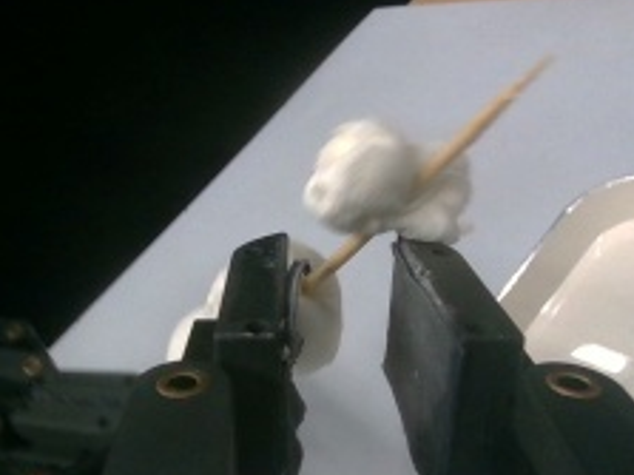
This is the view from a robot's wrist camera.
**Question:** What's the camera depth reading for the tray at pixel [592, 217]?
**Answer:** 0.261 metres

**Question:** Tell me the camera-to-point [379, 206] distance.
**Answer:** 0.110 metres

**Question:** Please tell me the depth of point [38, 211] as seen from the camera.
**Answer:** 0.886 metres

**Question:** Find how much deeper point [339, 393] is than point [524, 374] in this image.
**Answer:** 0.213 metres

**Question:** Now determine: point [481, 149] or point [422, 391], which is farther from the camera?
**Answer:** point [481, 149]

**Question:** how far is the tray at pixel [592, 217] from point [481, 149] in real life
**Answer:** 0.100 metres

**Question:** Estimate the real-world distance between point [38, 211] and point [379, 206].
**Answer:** 0.884 metres

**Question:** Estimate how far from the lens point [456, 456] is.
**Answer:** 0.079 metres

